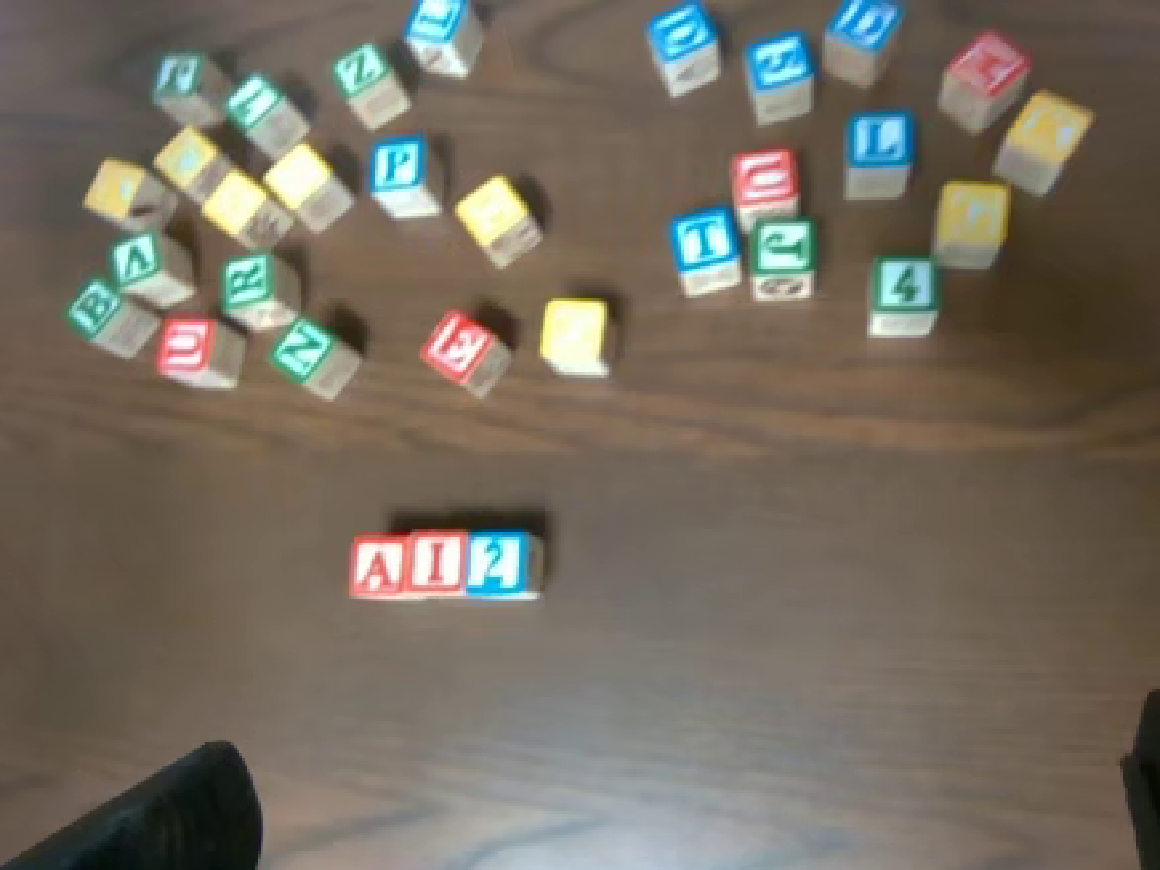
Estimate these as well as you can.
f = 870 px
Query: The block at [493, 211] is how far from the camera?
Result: The block at [493, 211] sits about 45.6 centimetres away.
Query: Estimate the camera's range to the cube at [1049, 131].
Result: 41.9 centimetres from the camera.
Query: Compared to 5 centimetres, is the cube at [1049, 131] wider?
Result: nope
